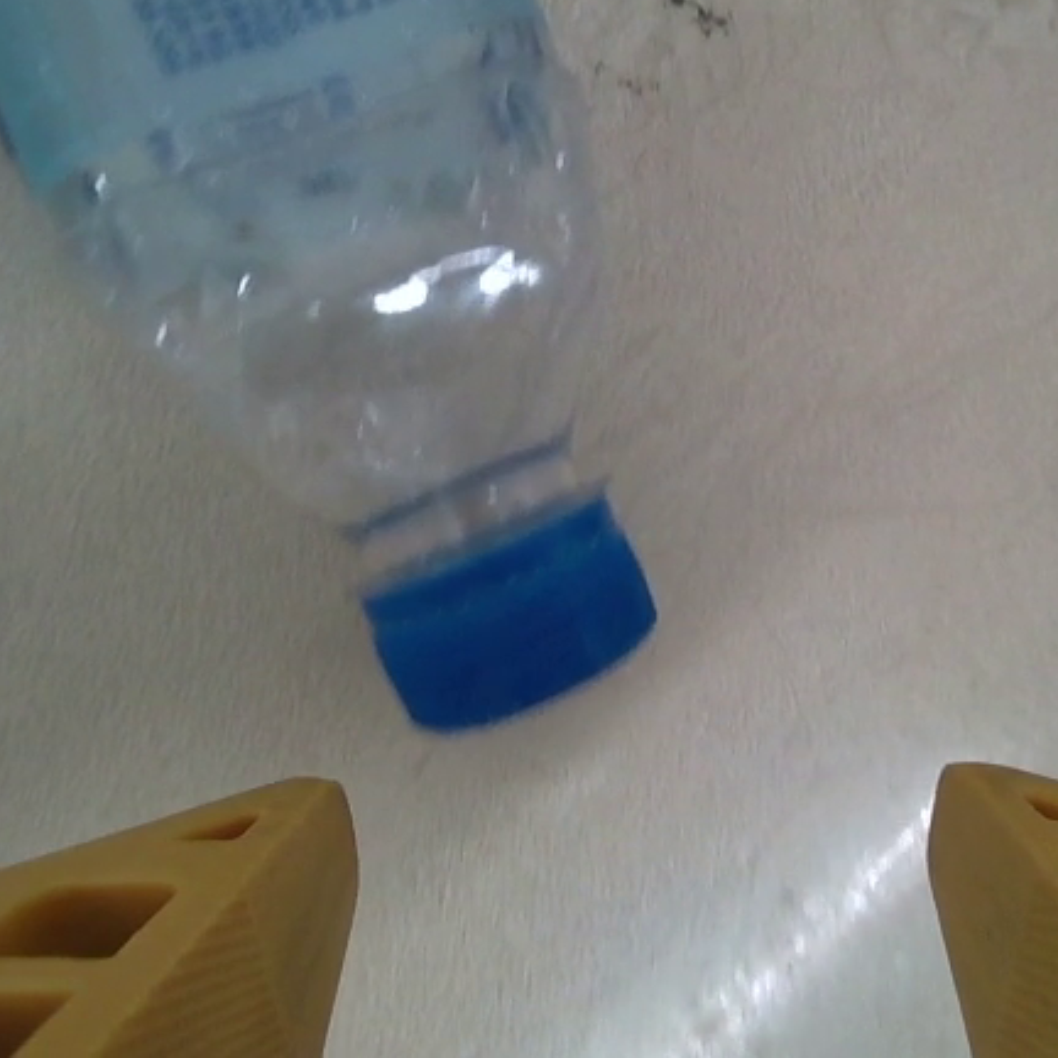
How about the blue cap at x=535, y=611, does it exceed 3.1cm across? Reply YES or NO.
NO

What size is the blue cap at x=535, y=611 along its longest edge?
~3.0cm

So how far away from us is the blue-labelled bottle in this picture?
~8.6cm

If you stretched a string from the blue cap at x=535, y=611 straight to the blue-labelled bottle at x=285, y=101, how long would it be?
~5.5cm

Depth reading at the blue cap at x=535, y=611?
~10.1cm

